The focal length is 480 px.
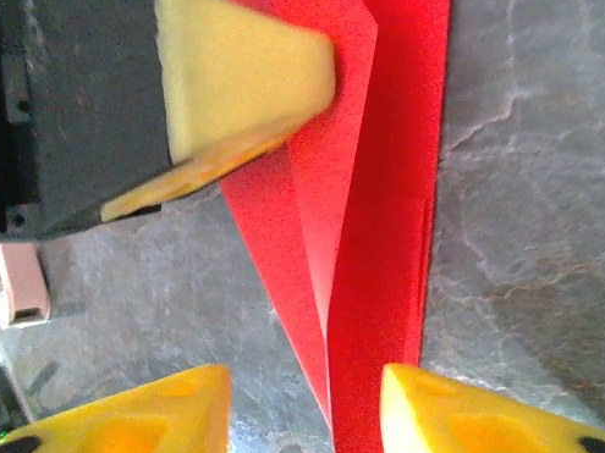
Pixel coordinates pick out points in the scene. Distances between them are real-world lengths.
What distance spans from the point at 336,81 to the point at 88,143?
6.1 centimetres

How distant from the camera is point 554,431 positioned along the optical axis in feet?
0.22

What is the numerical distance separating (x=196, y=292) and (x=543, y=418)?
15.0 centimetres

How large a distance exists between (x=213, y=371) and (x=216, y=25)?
0.07 meters

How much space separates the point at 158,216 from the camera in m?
0.22

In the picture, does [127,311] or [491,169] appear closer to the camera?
[491,169]

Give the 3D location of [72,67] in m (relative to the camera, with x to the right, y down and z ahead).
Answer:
(-0.045, -0.031, 0.093)

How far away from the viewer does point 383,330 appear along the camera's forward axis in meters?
0.12

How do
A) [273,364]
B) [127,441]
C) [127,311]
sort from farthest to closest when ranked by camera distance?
[127,311] > [273,364] > [127,441]

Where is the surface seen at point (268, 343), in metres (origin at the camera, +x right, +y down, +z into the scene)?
(-0.012, 0.040, 0.166)

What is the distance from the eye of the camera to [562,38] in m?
0.09

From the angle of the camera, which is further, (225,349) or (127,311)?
(127,311)

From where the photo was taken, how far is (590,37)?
0.297 ft

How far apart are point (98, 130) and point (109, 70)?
0.039ft

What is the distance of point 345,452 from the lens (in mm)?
131

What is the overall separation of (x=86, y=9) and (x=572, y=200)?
103mm

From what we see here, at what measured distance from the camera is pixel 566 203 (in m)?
0.10

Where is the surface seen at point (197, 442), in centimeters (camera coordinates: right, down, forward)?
(-1.5, 3.1, 6.9)

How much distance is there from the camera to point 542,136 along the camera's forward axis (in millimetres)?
98

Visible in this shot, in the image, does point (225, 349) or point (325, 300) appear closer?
point (325, 300)

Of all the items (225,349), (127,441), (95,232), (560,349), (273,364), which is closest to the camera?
(127,441)

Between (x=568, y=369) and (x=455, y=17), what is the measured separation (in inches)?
3.21

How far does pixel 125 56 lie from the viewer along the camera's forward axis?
0.09 m
